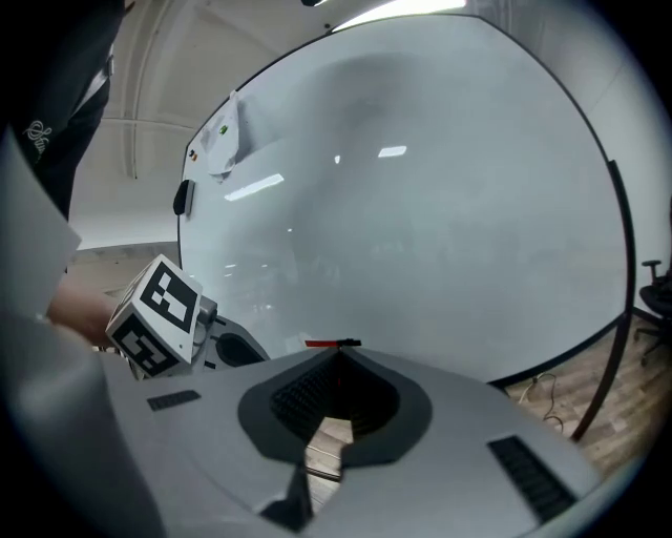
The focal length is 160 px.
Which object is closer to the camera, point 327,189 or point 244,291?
point 327,189

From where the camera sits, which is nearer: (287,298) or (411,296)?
(411,296)

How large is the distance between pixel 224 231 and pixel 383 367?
0.389 m

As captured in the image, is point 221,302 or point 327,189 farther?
point 221,302

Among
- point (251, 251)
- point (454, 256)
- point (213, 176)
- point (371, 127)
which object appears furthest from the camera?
point (213, 176)

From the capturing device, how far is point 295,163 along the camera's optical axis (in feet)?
0.767

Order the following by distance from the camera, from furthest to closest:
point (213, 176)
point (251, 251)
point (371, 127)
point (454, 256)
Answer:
point (213, 176)
point (251, 251)
point (371, 127)
point (454, 256)

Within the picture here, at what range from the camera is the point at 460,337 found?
0.163 meters

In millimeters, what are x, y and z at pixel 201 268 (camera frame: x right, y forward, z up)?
(-380, 360, -1)

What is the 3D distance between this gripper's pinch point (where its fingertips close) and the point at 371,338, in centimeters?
11.9

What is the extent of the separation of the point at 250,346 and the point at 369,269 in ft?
0.621

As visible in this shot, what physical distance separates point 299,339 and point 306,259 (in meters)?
0.135

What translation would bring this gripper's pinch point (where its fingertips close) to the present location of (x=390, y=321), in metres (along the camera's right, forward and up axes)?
(0.075, 0.088, -0.016)

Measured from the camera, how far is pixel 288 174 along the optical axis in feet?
0.786

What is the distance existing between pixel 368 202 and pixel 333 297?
13.9 cm

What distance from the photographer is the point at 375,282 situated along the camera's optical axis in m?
0.200

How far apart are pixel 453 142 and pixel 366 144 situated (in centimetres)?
12.0

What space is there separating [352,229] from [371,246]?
34 millimetres

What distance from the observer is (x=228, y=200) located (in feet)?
0.987

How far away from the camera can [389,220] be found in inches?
7.46

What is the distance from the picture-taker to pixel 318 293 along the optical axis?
0.752 ft

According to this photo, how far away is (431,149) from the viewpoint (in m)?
0.163

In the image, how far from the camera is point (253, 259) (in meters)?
0.275

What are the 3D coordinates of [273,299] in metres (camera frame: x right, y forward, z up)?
(-0.112, 0.262, -0.056)

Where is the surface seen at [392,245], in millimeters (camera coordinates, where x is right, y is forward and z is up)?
(67, 190, 28)

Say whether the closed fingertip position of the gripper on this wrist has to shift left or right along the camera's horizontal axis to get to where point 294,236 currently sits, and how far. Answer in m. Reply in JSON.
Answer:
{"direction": "left", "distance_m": 0.061}

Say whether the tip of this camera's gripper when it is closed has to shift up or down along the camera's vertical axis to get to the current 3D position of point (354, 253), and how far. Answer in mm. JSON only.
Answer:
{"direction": "up", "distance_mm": 72}
